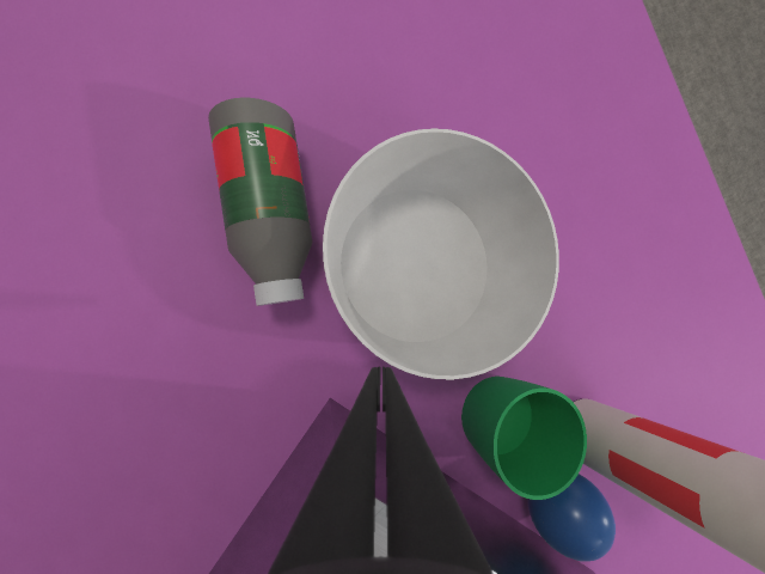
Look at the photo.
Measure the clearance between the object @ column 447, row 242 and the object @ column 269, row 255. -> 0.4 inches.
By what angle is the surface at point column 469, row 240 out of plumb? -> 90°.
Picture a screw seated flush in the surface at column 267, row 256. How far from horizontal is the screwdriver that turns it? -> 60°.
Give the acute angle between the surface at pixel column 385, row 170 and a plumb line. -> 11°.
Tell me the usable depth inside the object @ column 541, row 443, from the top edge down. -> 1.9 inches.
